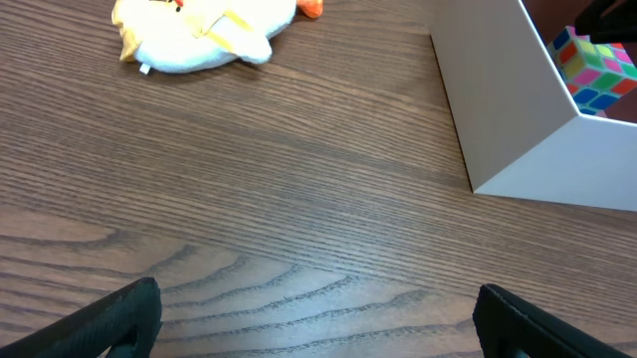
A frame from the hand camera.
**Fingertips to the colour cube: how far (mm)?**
About 327 mm

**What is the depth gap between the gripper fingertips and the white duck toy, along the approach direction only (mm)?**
About 163 mm

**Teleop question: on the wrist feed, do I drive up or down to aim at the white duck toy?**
Up

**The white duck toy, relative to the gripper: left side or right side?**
Left

